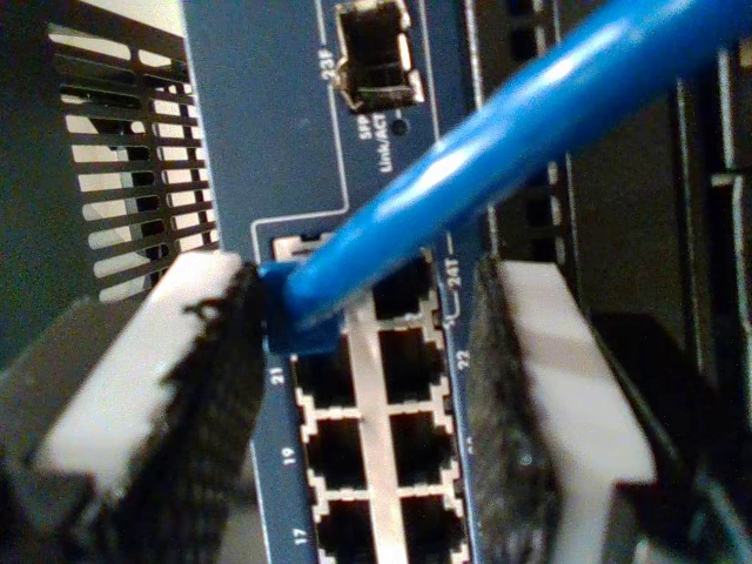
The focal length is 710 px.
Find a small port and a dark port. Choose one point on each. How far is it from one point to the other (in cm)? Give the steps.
Small port: pixel (421, 445), depth ≈ 13.2 cm
Dark port: pixel (335, 458), depth ≈ 13.3 cm
Offset across the image ≈ 1.6 cm
Depth offset = 13.3 − 13.2 = 0.1 cm
Distance = √(offset across the image² + depth offset²) = √(1.6² + 0.1²) = 1.6 cm
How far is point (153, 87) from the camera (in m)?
0.47
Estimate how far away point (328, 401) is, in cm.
12.9
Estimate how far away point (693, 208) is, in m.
0.10
